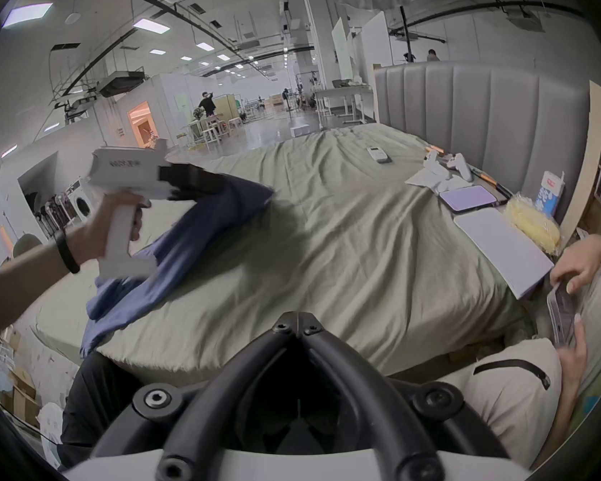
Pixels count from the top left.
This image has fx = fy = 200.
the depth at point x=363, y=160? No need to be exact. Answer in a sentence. The distance from the camera to point x=363, y=160 is 63 cm.
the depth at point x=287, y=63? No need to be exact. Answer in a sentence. The distance from the camera to point x=287, y=63 is 519 cm.
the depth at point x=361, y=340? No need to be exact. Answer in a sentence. The distance from the camera to point x=361, y=340 is 23 cm.
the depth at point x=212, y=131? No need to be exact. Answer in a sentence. The distance from the camera to point x=212, y=131 is 435 cm.
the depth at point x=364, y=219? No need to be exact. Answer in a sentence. The distance from the camera to point x=364, y=219 is 41 cm.
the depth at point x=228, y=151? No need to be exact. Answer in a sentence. The distance from the camera to point x=228, y=151 is 347 cm.
